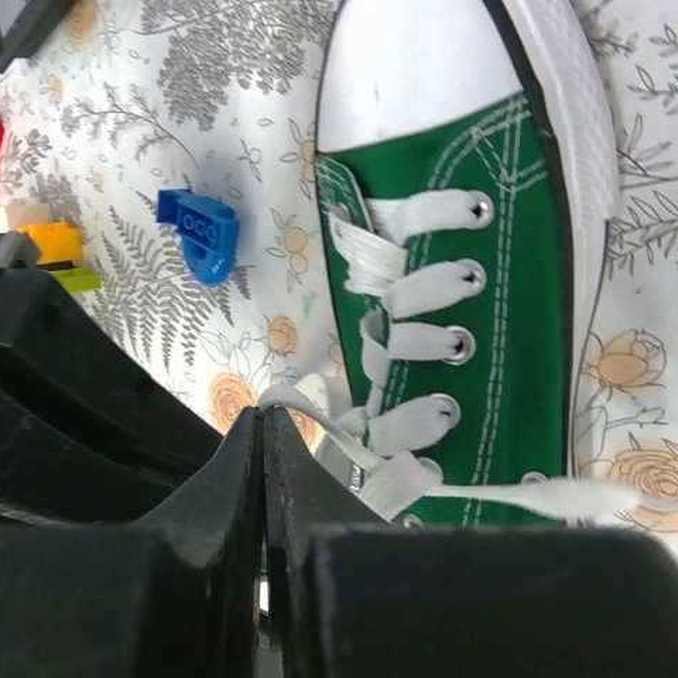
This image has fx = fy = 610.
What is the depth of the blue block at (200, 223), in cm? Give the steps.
Real span: about 4.6 cm
Endpoints: (178, 189), (230, 270)
Span in the image = sqrt((230 - 178)^2 + (270 - 189)^2) = 96 px
Depth = focal length * real span / span in the image = 610 * 4.6 / 96 = 29.2 cm
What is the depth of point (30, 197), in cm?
42.2
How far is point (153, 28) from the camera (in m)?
0.29
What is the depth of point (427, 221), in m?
0.15
